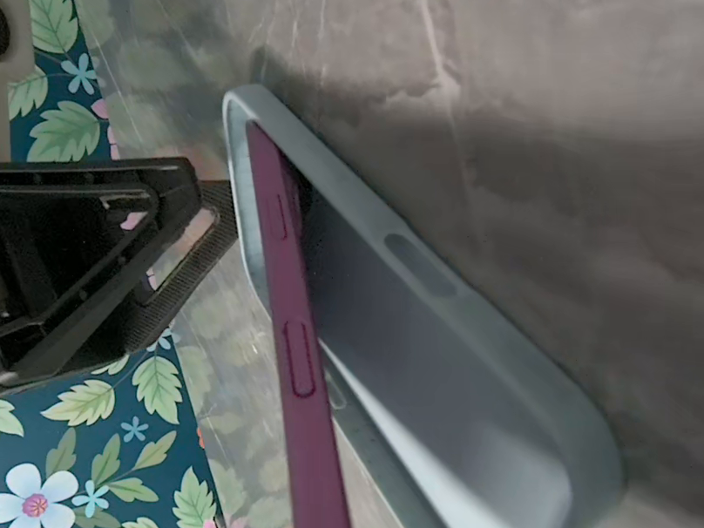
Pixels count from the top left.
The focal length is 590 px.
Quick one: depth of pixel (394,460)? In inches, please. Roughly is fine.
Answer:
6 in
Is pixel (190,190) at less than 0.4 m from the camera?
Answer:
Yes
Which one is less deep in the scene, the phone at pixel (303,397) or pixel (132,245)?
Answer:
The phone at pixel (303,397)
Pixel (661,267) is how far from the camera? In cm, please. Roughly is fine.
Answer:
8 cm
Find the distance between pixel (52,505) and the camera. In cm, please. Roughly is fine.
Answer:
61 cm
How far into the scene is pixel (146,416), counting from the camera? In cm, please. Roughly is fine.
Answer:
64 cm
